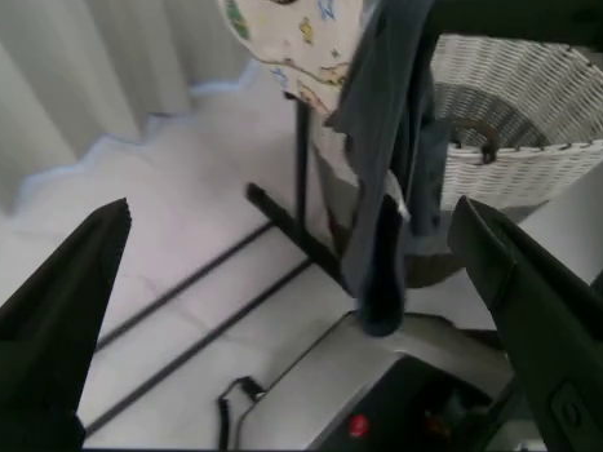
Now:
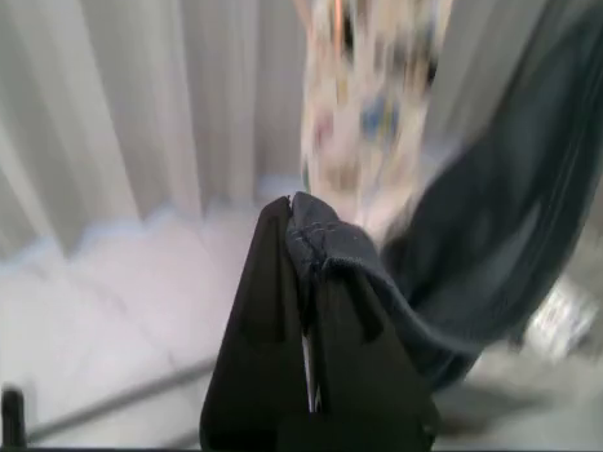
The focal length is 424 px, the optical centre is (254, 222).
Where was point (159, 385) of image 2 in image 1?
[146, 313]
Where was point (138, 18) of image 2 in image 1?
out of view
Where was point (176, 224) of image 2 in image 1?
[116, 153]
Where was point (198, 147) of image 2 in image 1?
[113, 58]
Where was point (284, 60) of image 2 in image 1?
out of view
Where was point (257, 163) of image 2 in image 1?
[184, 64]
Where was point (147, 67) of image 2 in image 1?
out of view
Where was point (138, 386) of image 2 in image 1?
[125, 320]
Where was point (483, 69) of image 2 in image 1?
out of view
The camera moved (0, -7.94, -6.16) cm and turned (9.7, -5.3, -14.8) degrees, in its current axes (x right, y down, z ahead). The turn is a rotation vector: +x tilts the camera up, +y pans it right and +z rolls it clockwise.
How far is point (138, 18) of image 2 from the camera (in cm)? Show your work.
Match in image 1: out of view, so can't triangulate
Depth ≈ 97.7 cm
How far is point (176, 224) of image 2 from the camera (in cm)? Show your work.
Match in image 1: (116, 153)
Lens distortion: small
Corrected for the turn = (116, 153) rotated by (-9.7, 5.3, 14.8) degrees = (172, 199)
Disparity in y = 199 - 224 = -25 px
Pixels from centre = 199 - 222 = -23 px
Depth = (focal length · move down - pixels from centre · move ahead) / disparity = (424 · (-7.94) - (-23) · (-6.16)) / (-25) = (-3366.56 - 141.68) / (-25) = -3508.24 / (-25) = 140.3 cm
